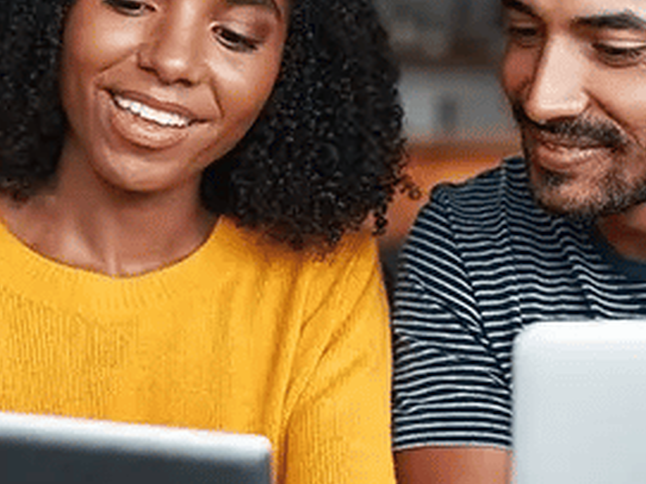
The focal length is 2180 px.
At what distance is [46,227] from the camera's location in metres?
1.78

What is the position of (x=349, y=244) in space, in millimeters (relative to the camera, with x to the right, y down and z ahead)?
(22, 2, 1828)

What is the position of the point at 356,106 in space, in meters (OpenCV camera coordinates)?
(0.03, -0.12, 1.88)

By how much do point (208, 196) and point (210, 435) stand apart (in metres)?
0.76

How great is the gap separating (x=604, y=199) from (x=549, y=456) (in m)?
0.63

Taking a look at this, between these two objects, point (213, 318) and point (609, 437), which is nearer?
point (609, 437)

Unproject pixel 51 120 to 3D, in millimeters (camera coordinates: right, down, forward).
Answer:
(-224, -101, 1823)

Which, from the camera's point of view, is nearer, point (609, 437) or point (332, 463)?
point (609, 437)

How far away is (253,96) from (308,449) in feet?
0.90

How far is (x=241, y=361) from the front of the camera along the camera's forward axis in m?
1.73

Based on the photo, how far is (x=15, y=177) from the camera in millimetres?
1797

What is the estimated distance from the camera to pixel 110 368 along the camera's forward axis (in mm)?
1716

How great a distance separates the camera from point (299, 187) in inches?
70.5

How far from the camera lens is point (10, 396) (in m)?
1.71

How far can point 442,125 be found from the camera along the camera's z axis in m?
7.44

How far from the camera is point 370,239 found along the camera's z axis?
6.07ft

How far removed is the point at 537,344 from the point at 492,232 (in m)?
0.76

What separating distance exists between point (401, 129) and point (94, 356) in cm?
38

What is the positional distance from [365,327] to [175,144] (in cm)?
21

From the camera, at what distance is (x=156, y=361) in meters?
1.73

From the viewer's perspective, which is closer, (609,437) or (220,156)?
(609,437)
